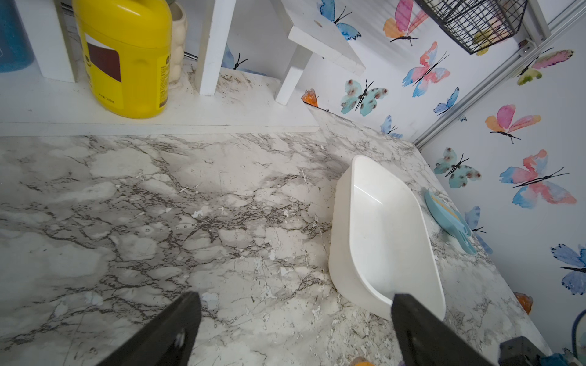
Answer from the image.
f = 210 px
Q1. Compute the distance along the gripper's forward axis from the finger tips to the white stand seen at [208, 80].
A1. 0.280 m forward.

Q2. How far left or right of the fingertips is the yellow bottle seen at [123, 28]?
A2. For the yellow bottle seen at [123, 28]: 0.145 m left.

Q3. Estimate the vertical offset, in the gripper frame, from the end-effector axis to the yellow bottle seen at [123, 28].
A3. For the arm to point straight at the yellow bottle seen at [123, 28], its up/down shift in the end effector's frame is 0.121 m up.

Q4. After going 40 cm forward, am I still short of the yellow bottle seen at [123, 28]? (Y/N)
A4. N

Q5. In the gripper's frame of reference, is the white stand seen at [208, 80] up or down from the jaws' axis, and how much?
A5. The gripper's vertical error to the white stand seen at [208, 80], expressed in its own frame, is 0.082 m up.

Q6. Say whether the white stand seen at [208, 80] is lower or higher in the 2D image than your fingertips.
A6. In the 2D image, the white stand seen at [208, 80] appears higher than the fingertips.

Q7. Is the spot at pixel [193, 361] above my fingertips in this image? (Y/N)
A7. N.

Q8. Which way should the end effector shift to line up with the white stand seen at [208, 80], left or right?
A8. That's left.

